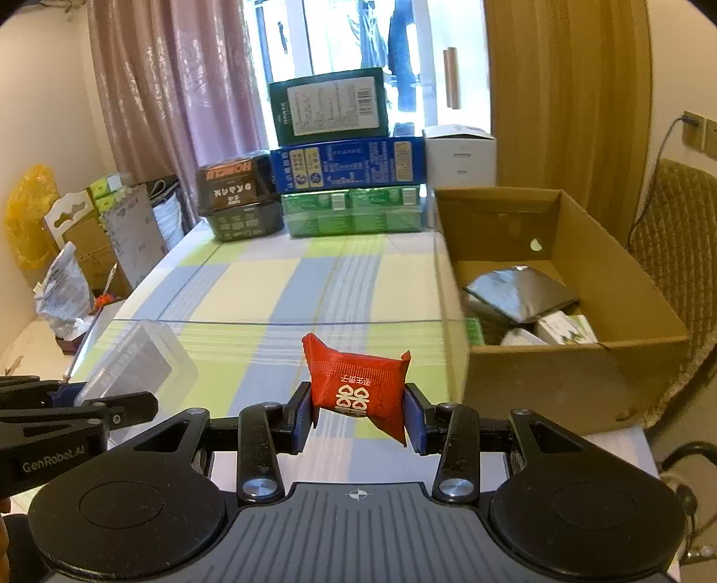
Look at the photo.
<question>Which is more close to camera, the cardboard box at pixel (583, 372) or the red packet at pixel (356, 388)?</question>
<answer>the red packet</answer>
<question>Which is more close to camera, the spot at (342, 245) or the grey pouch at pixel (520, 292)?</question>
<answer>the grey pouch at pixel (520, 292)</answer>
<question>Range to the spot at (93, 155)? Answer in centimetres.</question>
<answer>~138.4 centimetres</answer>
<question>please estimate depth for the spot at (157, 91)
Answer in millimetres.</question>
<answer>~1190 millimetres</answer>
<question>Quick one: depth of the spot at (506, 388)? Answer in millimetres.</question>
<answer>~218 millimetres</answer>
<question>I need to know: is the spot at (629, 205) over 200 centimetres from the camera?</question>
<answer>no</answer>
